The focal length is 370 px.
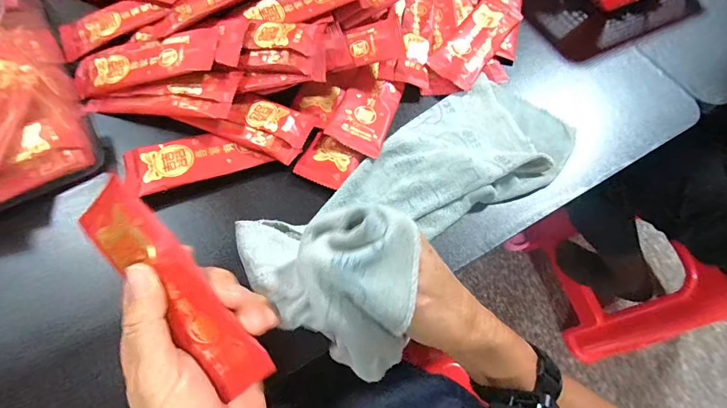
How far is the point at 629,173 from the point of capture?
655 mm

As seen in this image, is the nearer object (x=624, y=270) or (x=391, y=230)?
(x=391, y=230)

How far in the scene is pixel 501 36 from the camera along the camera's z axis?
0.38 metres

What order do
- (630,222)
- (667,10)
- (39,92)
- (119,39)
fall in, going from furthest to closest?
(630,222), (667,10), (119,39), (39,92)

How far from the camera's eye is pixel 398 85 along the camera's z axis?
1.137ft

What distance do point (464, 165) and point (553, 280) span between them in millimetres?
887

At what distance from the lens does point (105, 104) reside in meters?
0.32

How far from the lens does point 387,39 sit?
0.33 metres

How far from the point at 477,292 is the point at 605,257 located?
13.42 inches

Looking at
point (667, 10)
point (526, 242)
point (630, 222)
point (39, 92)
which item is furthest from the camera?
point (526, 242)

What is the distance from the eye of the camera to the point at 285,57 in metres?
0.30

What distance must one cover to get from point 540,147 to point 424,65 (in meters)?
0.13

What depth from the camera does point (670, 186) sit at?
612 mm

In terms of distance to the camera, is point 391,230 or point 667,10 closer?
point 391,230

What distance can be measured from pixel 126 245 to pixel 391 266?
14.4 cm

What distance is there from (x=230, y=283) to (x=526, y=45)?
0.38 metres

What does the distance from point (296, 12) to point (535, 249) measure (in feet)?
3.10

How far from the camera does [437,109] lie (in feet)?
1.12

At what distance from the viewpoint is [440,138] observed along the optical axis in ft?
1.08

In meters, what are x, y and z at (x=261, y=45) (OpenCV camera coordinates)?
(-0.086, -0.133, 0.307)

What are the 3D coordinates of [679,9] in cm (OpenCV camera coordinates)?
(37.8, -23.3, 43.8)

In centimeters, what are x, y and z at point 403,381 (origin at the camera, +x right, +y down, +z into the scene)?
(4.3, 19.2, 39.7)
